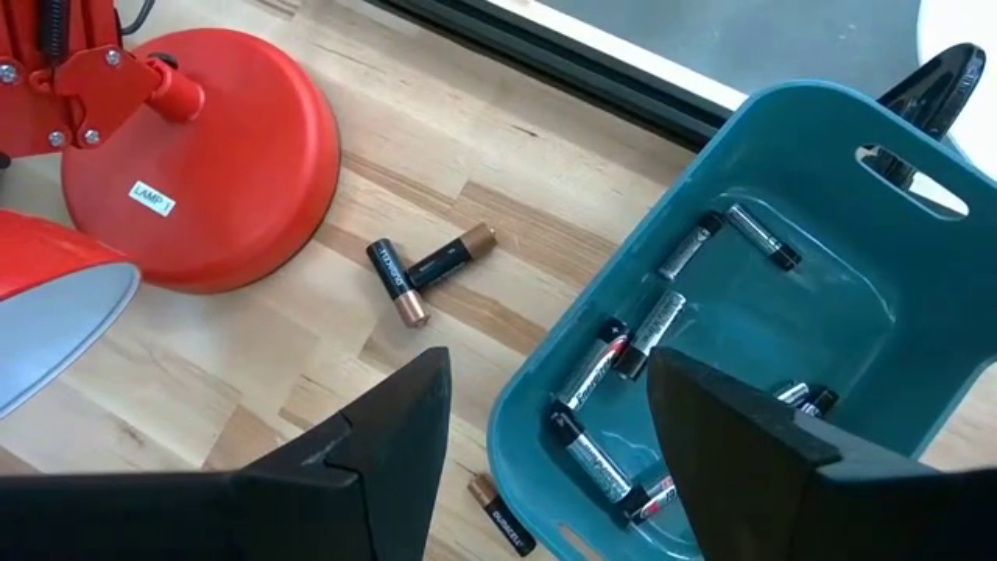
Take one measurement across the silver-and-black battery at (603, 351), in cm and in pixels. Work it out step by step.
True size ≈ 5.2 cm
Opposite edges: (567, 407), (623, 322)
Apparent size = √((623 − 567)² + (407 − 322)²) = 102 px
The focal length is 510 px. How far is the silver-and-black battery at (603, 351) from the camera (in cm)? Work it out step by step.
Depth = focal length × true size / apparent size = 510 × 5.2 / 102 = 26.0 cm
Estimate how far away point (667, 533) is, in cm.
24.9
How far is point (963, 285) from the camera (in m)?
0.222
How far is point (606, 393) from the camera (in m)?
0.261
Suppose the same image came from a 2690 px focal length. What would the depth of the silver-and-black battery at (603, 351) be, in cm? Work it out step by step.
Depth = focal length × true size / apparent size = 2690 × 5.2 / 102 = 137.1 cm
